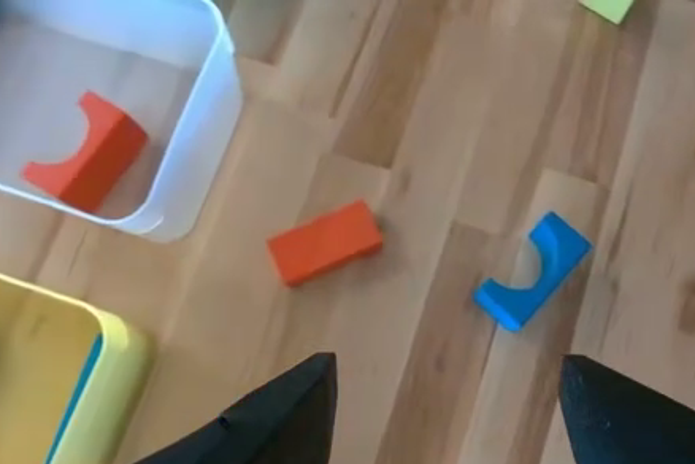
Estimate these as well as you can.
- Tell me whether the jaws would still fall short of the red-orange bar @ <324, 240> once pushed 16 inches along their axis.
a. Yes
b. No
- b. No
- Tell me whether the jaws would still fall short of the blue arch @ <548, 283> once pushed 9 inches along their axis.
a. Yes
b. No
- b. No
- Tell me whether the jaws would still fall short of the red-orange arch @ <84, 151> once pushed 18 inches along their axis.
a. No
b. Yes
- a. No
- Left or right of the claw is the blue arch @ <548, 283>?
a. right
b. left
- a. right
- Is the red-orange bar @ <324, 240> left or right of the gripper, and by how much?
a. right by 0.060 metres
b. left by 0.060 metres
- b. left by 0.060 metres
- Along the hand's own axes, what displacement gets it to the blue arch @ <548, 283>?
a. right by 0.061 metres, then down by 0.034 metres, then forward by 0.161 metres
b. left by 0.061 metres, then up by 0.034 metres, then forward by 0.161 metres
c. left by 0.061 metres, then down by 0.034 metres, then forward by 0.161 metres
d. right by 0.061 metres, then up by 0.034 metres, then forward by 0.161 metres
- a. right by 0.061 metres, then down by 0.034 metres, then forward by 0.161 metres
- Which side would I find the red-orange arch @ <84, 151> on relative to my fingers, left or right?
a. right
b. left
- b. left
